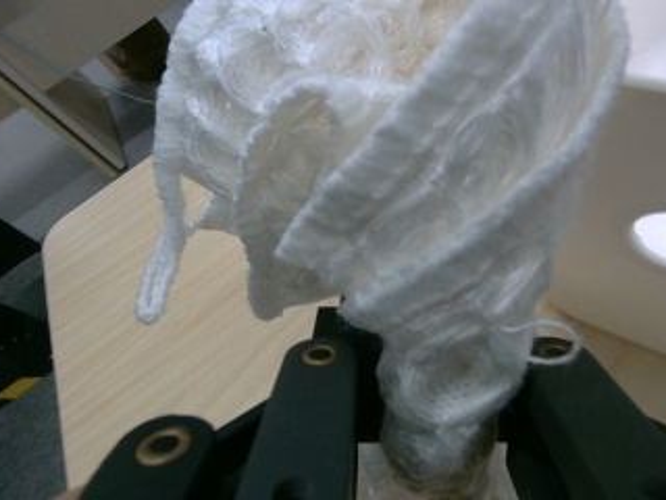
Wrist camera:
Of point <119, 265> and point <377, 238>, the lower depth value goes to point <377, 238>.
The distance between the lens and point <525, 301> is 63 millimeters.
Point <546, 19> has a depth from the camera of 51 millimeters.
The image puts point <309, 21> at a depth of 72 millimeters.
The estimated depth of point <517, 307> from the camera is 63 millimeters.
Straight-line distance, point <377, 238> to point <119, 265>: 326 millimeters.
Seen from the camera, point <78, 30> lies at a depth of 1386 millimeters.
